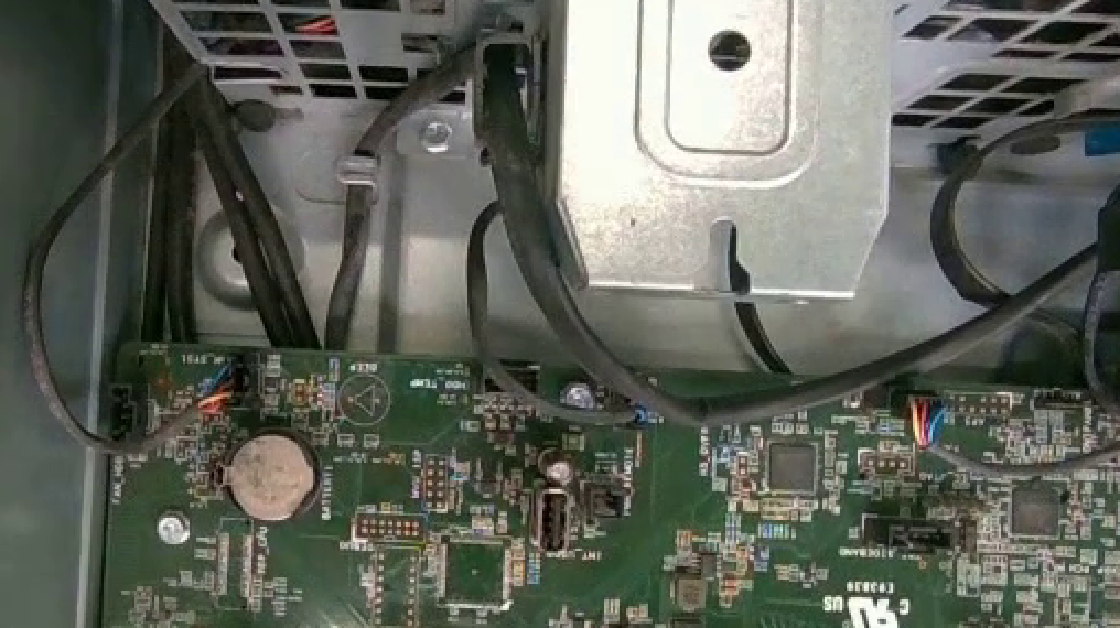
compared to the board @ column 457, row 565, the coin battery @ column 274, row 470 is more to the left in this shot.
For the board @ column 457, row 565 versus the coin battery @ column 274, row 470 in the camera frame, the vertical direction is down.
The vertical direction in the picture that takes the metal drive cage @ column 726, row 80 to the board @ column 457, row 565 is down.
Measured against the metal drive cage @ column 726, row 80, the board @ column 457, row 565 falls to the left in the image.
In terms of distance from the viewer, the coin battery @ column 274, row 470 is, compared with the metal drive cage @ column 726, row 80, farther.
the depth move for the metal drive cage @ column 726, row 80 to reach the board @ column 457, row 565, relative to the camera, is farther
